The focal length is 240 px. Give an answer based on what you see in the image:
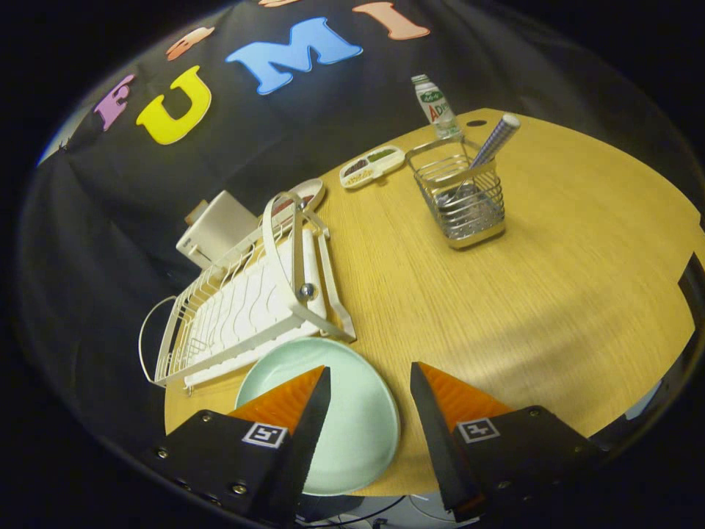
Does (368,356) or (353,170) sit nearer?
(368,356)

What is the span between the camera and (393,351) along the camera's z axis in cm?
20.7

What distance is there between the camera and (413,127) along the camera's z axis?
0.636 meters

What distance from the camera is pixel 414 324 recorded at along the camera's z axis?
21.6cm

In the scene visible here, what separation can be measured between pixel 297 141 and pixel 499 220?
65.0cm

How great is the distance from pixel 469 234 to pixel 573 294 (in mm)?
131

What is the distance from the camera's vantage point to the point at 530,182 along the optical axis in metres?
0.256

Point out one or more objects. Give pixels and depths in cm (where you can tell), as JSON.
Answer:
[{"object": "white box", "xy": [217, 228], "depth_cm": 47.7}, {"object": "wooden table", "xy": [518, 294], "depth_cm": 17.4}, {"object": "white bottle", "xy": [435, 106], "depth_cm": 37.0}, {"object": "white dish rack", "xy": [246, 301], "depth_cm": 41.6}, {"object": "small dish", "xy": [309, 195]}, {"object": "small divided tray", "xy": [371, 165], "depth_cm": 53.8}]

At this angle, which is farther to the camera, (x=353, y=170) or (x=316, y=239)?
(x=353, y=170)

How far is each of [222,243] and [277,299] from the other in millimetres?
248

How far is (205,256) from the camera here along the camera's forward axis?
491 millimetres

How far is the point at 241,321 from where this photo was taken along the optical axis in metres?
0.381

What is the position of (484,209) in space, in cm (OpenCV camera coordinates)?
(13.1, -6.6, 21.0)

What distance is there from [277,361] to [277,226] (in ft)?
1.139

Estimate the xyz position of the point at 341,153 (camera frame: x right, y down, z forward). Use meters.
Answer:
(-0.039, -0.399, 0.679)

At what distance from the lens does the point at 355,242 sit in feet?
1.243

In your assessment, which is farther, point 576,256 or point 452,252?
point 452,252

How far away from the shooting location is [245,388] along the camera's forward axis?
245mm
